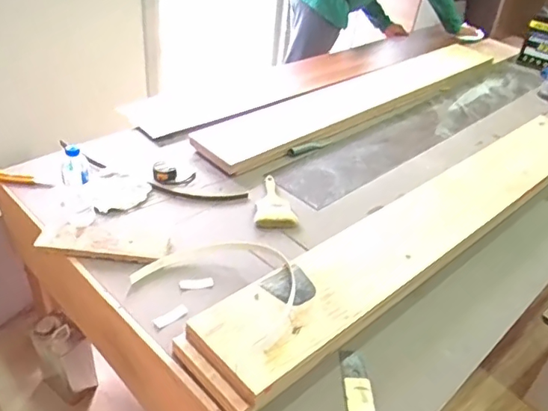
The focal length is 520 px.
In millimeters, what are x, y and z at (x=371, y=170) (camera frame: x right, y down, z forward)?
(325, -119, 1734)

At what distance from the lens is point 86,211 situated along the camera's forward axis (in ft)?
4.403

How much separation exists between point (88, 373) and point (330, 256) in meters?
0.991

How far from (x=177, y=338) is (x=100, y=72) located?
5.595 feet

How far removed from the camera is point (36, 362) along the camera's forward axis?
5.912 feet

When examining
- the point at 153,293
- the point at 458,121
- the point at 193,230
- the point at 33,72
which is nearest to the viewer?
the point at 153,293

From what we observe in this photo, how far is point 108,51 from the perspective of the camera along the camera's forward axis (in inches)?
91.63

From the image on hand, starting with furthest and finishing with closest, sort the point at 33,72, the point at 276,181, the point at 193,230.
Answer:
1. the point at 33,72
2. the point at 276,181
3. the point at 193,230

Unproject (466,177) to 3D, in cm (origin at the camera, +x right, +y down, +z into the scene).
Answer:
(55.8, -8.1, 150.6)

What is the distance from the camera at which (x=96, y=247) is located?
4.078 ft

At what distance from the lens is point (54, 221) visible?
1312mm

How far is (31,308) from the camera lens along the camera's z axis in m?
1.778

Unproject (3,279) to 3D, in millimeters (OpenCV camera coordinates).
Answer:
(-891, 243, 1709)

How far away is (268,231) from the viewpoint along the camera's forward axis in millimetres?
1394

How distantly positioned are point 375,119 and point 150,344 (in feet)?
3.948

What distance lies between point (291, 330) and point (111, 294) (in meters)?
0.421

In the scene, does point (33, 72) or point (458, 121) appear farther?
point (33, 72)

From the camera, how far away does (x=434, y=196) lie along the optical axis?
1455mm

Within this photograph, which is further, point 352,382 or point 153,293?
point 153,293

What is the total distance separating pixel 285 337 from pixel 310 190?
2.067 feet

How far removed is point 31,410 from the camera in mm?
1664

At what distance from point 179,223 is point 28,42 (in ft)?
4.511
